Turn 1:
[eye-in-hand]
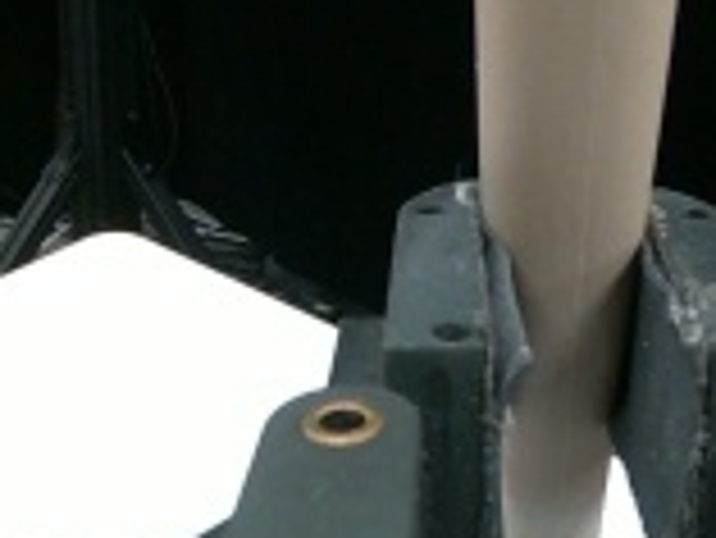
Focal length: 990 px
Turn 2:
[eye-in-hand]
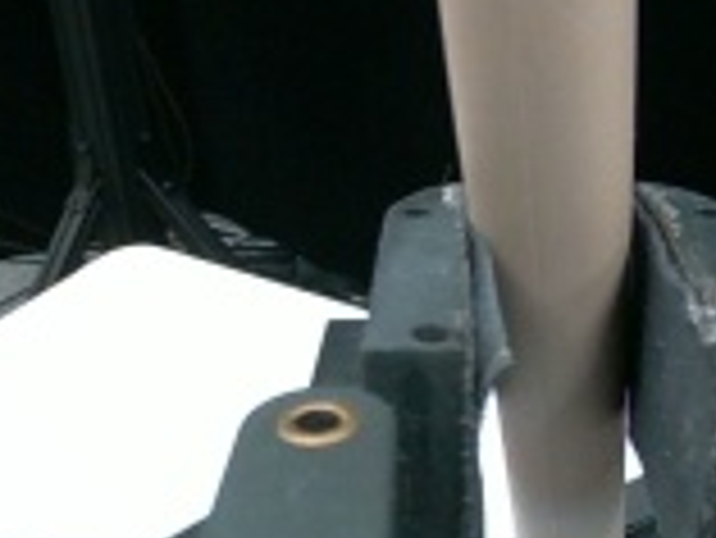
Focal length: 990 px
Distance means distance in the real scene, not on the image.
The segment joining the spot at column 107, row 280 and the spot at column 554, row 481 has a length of 55.0 cm.
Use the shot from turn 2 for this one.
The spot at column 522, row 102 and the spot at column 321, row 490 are 3.6 cm apart.
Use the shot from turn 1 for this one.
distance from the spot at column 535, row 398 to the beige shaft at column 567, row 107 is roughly 3.5 cm
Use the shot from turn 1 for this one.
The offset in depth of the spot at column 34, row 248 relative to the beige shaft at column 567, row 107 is 149.4 cm.
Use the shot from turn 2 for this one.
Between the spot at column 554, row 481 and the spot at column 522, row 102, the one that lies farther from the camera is the spot at column 554, row 481.
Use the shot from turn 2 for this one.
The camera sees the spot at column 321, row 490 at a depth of 6.4 cm.
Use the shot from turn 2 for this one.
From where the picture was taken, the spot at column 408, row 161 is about 136.3 cm away.
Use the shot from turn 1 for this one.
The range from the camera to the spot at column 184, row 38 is 150.1 cm.
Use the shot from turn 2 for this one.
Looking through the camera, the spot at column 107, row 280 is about 62.6 cm away.
